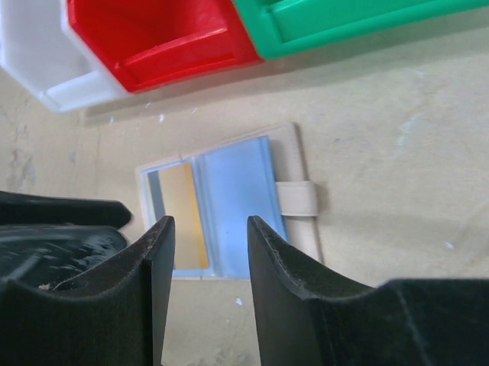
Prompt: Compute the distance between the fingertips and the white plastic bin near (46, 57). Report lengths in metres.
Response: approximately 0.273 m

